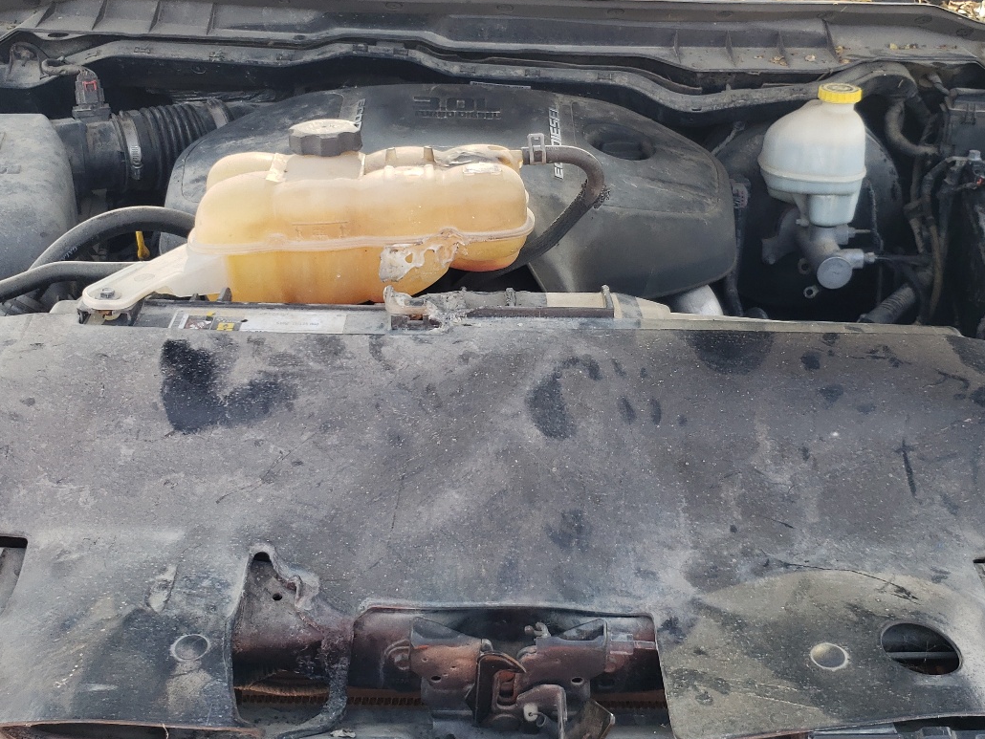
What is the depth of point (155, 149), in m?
1.352
